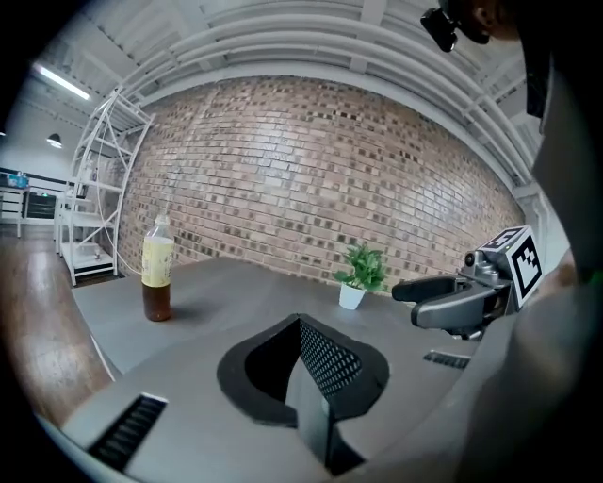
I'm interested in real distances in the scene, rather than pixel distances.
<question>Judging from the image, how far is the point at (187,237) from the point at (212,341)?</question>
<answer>roughly 950 millimetres</answer>
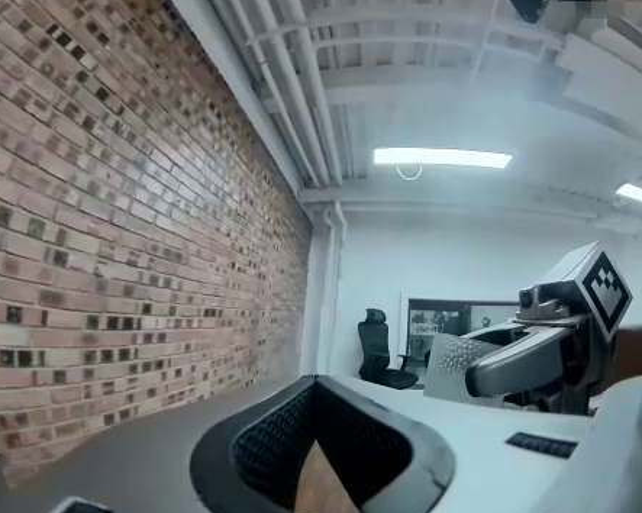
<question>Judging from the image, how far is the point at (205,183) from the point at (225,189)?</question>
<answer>roughly 178 millimetres</answer>
